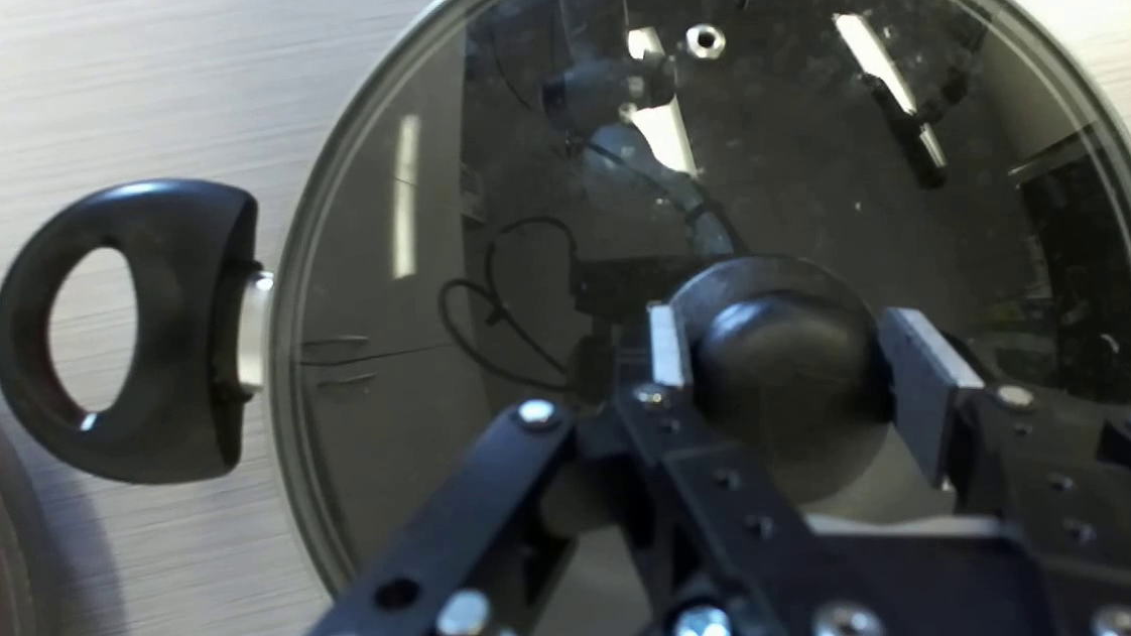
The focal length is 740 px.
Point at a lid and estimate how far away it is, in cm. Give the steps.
Location: (706, 88)
Opposite edges: (280, 297), (1112, 112)
Size in pixels = √((1112 − 280)² + (297 − 112)²) = 852 px
Real size ≈ 23.3 cm
Distance from the camera = focal length × real size / size in pixels = 740 × 23.3 / 852 = 20.2 cm
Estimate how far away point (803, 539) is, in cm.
8.6
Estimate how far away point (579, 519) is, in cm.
11.5
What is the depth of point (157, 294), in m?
0.20
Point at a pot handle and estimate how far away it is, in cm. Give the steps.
Location: (176, 224)
Opposite edges: (130, 183), (130, 481)
Size in pixels = 481 − 183 = 298 px
Real size ≈ 8.1 cm
Distance from the camera = focal length × real size / size in pixels = 740 × 8.1 / 298 = 20.1 cm
